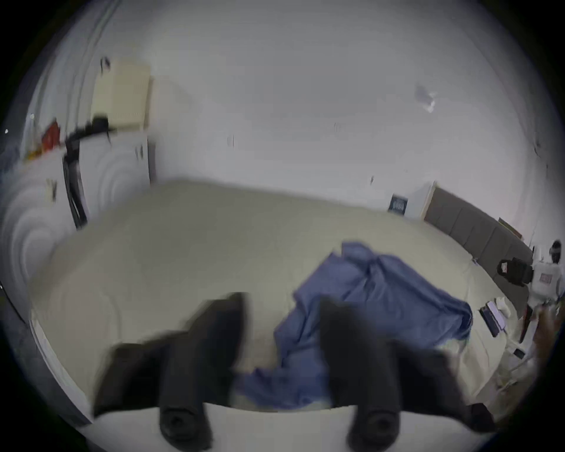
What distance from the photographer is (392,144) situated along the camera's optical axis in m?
0.921

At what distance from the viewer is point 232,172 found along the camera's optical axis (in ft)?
3.386

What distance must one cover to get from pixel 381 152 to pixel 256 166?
860 millimetres

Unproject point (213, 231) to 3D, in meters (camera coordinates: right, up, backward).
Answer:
(-0.233, -0.015, -0.530)

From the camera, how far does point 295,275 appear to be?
408 millimetres

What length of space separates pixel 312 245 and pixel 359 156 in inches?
31.44

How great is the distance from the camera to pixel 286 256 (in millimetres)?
473

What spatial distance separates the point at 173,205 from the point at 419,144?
166.2 centimetres

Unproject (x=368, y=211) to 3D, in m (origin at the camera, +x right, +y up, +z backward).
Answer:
(0.572, 0.100, -1.015)

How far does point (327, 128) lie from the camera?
2.959ft

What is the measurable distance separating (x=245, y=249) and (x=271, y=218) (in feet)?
0.803

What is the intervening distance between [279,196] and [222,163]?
0.446m

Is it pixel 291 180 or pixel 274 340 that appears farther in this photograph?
pixel 291 180

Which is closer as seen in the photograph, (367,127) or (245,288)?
(245,288)

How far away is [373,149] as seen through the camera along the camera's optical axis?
0.948 m

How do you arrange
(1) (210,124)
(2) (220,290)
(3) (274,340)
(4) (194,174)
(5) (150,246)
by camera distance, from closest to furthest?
(3) (274,340)
(2) (220,290)
(5) (150,246)
(1) (210,124)
(4) (194,174)

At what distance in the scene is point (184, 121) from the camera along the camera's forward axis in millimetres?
858

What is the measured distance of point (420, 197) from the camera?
1.081 metres

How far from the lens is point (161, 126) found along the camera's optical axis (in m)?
0.855

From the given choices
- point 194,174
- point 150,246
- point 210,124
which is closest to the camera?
point 150,246

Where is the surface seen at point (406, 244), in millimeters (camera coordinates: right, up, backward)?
(589, -84, -652)

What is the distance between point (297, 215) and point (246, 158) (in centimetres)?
54.4

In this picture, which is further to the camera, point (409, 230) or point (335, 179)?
point (335, 179)
